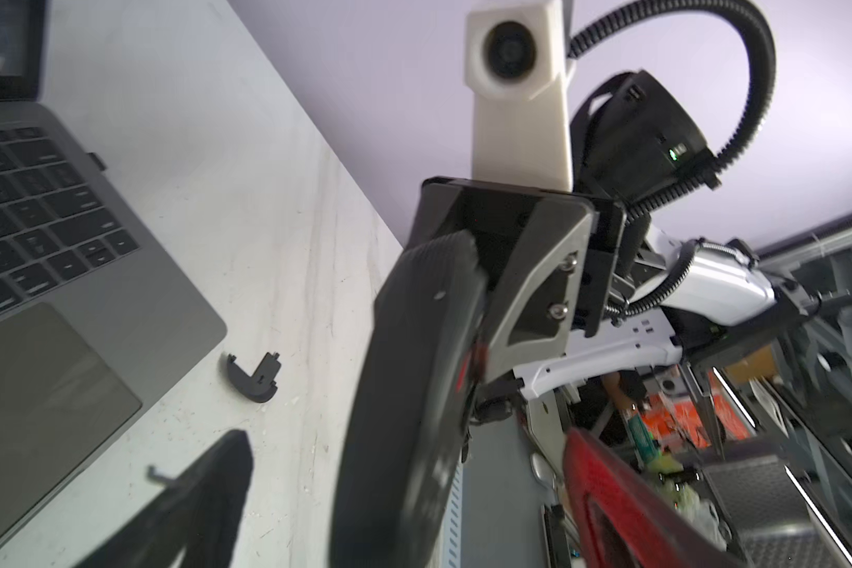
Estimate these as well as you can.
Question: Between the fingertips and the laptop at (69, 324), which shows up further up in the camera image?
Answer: the laptop at (69, 324)

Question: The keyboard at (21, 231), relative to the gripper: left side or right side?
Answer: left

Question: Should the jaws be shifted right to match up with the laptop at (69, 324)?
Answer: nope

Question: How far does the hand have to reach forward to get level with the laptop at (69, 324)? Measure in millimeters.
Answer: approximately 121 millimeters

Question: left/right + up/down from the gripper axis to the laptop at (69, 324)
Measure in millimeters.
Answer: left 224 millimeters, down 55 millimeters

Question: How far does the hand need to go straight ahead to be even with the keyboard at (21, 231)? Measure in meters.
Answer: approximately 0.146 meters

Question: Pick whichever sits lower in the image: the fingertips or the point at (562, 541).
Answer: the point at (562, 541)

